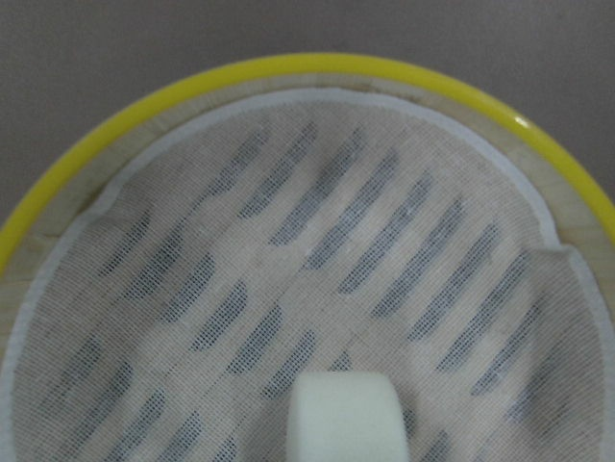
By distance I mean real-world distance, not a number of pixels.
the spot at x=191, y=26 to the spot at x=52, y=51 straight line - 6.2 cm
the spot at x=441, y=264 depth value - 16.8 cm
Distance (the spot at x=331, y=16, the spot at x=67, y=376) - 18.0 cm
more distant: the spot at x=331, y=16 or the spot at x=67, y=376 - the spot at x=331, y=16
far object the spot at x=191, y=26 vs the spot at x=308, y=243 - the spot at x=191, y=26
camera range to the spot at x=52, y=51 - 19.5 cm
